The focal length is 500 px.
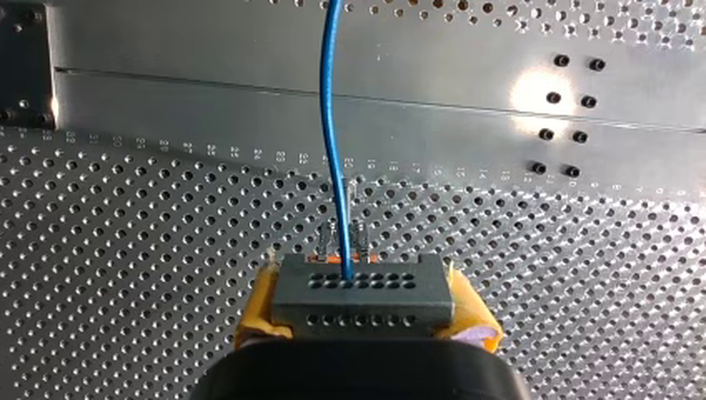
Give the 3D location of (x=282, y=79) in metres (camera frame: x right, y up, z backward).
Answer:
(-0.061, 0.112, -0.418)

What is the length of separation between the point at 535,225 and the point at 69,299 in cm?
44.3

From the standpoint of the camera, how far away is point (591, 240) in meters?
0.467

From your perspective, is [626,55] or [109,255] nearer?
[626,55]

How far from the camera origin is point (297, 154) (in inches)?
17.22

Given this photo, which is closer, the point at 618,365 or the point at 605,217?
the point at 605,217

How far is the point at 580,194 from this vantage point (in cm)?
45.1

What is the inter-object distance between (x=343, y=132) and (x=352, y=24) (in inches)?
3.43

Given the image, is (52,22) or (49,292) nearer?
(52,22)

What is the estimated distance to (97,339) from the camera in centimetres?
49.3

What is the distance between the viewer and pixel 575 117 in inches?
16.95

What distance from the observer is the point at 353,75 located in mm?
418

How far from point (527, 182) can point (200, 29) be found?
0.306 metres

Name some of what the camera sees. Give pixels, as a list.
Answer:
- blue cable [332,125]
- connector [362,292]

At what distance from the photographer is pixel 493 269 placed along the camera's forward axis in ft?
1.550

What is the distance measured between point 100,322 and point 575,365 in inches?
18.45

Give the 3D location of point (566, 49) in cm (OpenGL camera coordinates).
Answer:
(17.4, 13.5, -41.4)

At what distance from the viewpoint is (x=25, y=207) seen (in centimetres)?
44.9
